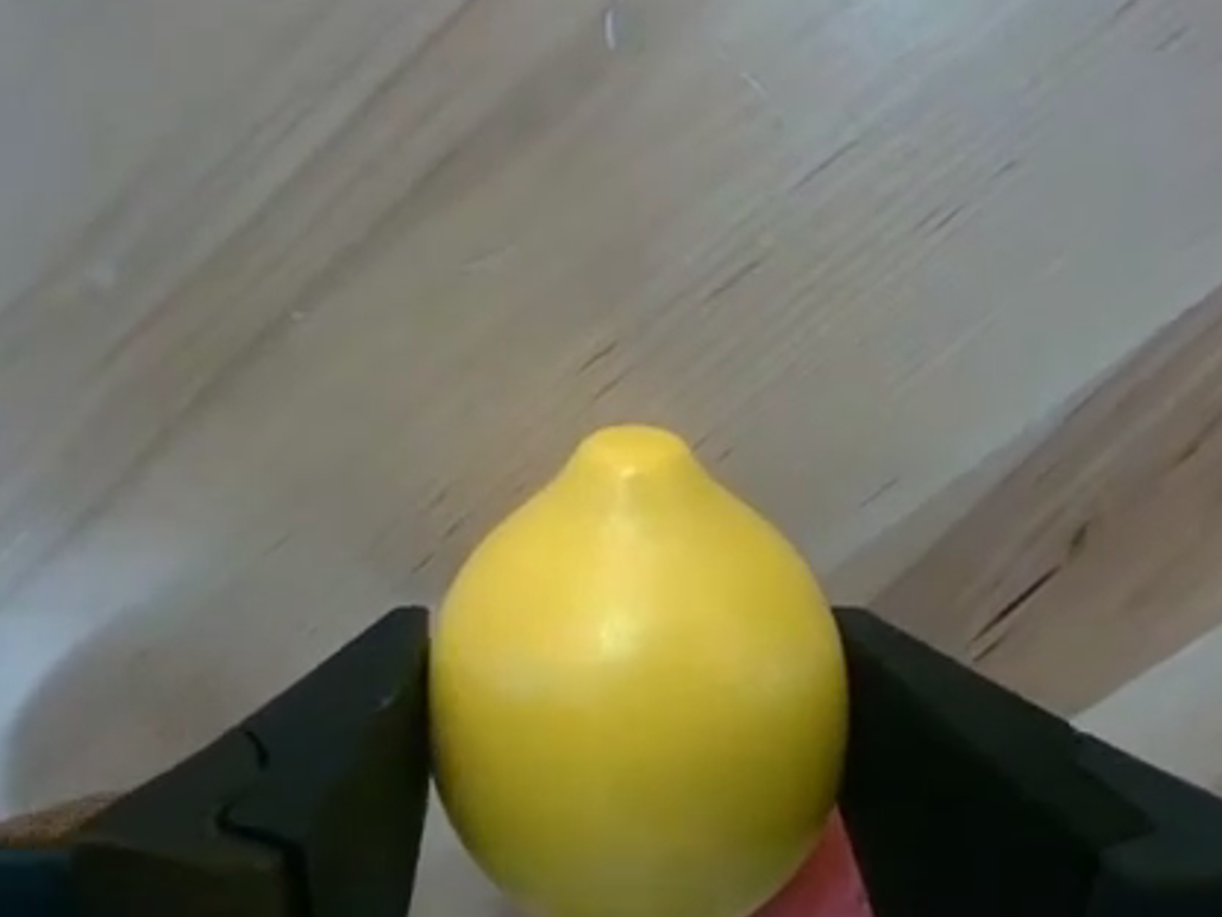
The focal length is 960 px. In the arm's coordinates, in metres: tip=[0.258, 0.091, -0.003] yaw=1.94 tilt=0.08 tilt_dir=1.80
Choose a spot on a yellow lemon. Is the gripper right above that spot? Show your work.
Yellow lemon: pixel (638, 689)
Spot straight below the gripper: (647, 659)
Gap right in the image ≈ -0.005 m
Gap up in the image ≈ 0.010 m (as if seen from straight overhead; perspective puts the point's pixel below the landing spot)
Image right, in the arm's axes = (cos(yaw), sin(yaw)) = (cos(1.94), sin(1.94)) = (-0.361, 0.933)
Image up, in the arm's axes = (-sin(yaw), cos(yaw)) = (-0.933, -0.361)
Move = gap right × image right + gap up × image up = -0.005 × (-0.361, 0.933) + 0.010 × (-0.933, -0.361) = (-0.008, -0.008) m
Target = tip + move = (0.258, 0.091) + (-0.008, -0.008) = (0.250, 0.083) m
Distance to move = √((-0.008)² + (-0.008)²) = 0.011 m
Lined up (within 0.02 m)? 0.011 < 0.02, so yes
